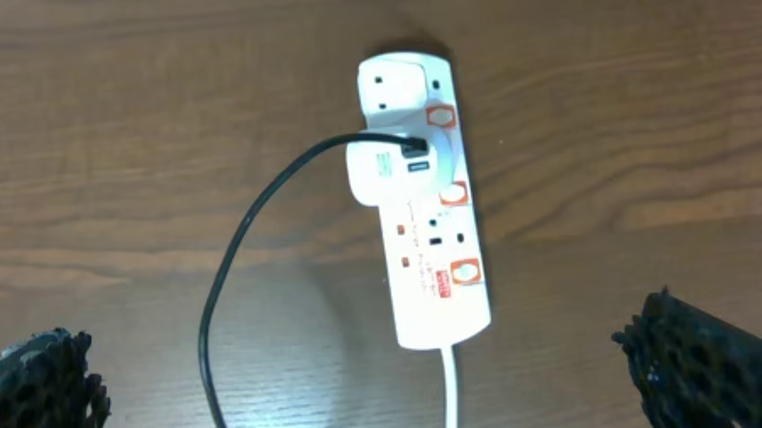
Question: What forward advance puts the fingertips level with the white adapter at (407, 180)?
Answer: 24.4 centimeters

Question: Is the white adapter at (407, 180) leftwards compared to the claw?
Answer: nope

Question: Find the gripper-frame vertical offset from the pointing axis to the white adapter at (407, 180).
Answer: 8.8 centimeters down

